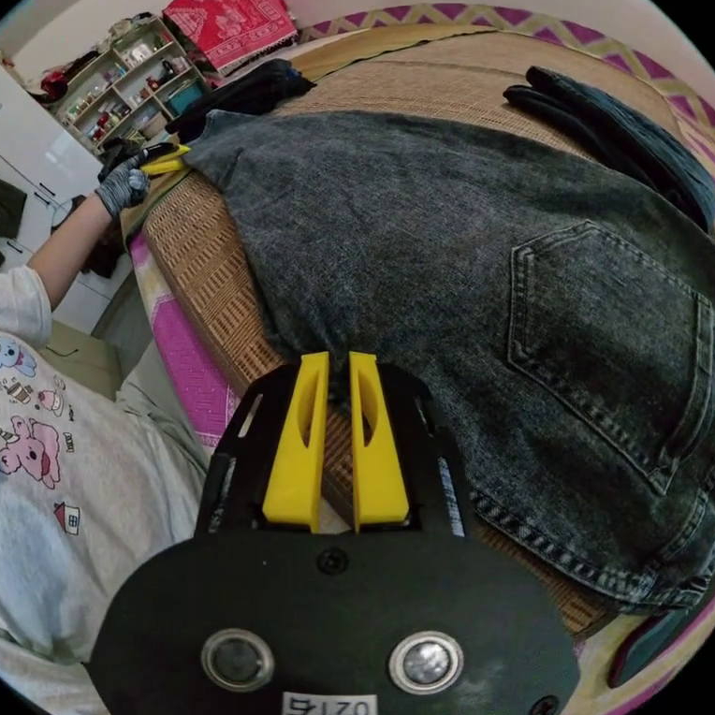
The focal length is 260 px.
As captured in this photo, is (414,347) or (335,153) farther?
(335,153)

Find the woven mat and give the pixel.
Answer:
(207, 275)

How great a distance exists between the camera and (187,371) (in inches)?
10.24

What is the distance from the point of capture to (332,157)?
0.924 ft

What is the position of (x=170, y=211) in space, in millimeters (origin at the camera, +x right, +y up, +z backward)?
(-372, 295, -403)

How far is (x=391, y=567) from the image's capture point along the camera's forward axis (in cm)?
4.3

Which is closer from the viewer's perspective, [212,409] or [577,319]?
[577,319]

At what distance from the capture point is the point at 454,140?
233mm

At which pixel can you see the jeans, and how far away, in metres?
[488, 294], 0.164 metres

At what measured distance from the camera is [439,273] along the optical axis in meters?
0.183

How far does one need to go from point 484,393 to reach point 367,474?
4.26 inches

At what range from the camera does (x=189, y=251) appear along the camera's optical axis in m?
0.321

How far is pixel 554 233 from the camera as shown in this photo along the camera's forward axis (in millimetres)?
165

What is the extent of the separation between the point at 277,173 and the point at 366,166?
0.134 m

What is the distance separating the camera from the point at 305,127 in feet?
1.122

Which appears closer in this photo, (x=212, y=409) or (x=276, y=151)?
(x=212, y=409)

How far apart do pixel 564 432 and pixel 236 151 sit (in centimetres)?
59.8

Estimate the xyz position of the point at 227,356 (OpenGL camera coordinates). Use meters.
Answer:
(-0.124, 0.001, -0.235)
